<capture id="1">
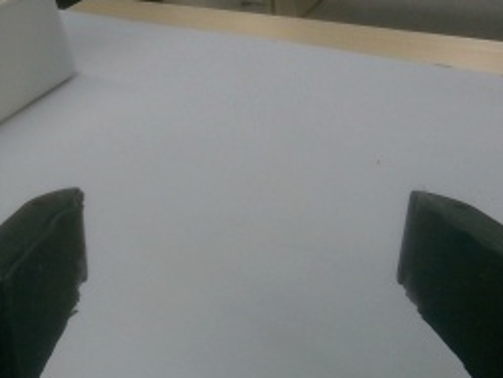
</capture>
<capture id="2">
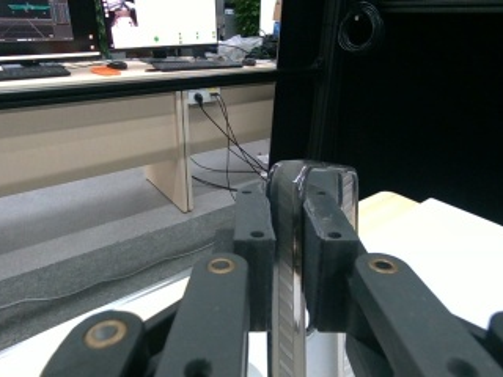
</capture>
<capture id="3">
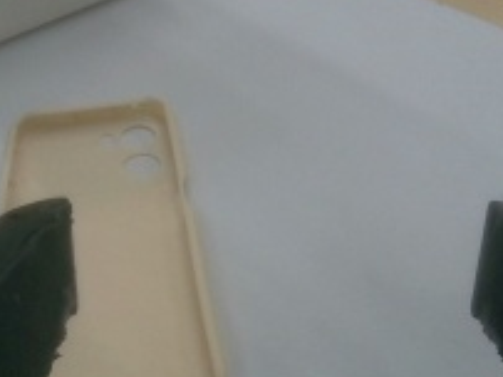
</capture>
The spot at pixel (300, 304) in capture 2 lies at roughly 9 cm from the camera.
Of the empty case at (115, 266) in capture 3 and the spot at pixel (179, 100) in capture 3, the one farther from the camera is the spot at pixel (179, 100) in capture 3.
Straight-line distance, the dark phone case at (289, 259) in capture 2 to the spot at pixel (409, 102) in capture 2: 132 cm.
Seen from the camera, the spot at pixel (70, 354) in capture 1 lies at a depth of 21 cm.
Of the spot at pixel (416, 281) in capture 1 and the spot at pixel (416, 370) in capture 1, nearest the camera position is the spot at pixel (416, 281) in capture 1.
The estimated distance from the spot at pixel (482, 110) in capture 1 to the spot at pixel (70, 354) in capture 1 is 30 cm.
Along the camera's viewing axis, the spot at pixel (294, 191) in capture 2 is 10 cm out.
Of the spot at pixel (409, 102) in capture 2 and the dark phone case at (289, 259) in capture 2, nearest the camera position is the dark phone case at (289, 259) in capture 2.
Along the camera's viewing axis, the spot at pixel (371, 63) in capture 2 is 131 cm out.
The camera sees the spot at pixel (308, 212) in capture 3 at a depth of 24 cm.
